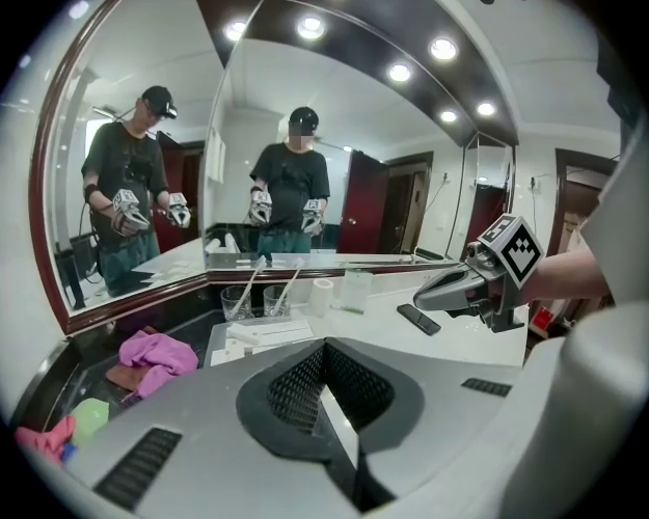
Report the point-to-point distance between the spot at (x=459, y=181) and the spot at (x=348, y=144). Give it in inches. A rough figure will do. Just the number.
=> 59
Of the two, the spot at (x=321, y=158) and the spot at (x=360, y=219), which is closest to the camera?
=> spot at (x=321, y=158)
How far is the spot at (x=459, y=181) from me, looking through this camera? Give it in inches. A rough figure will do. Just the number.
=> 44
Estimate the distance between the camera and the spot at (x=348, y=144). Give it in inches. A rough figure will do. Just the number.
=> 74
